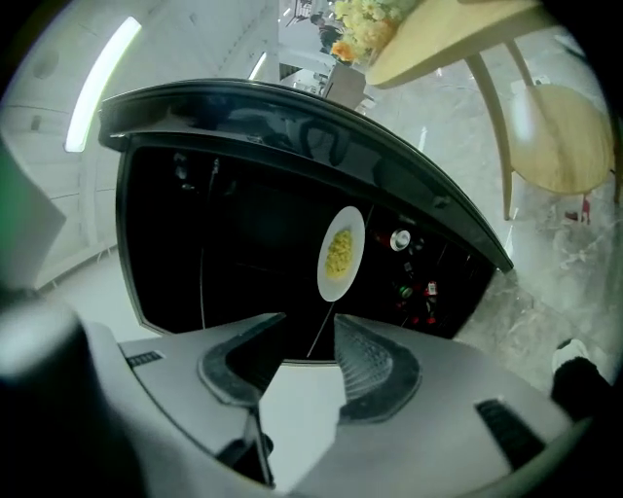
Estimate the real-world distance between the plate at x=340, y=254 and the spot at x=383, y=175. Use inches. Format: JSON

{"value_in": 5.1}

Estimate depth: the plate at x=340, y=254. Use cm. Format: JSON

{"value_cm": 21.9}

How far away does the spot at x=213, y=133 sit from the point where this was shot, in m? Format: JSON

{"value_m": 0.094}

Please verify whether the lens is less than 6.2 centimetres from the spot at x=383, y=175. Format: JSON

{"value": false}

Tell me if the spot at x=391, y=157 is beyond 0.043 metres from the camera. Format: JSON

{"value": true}

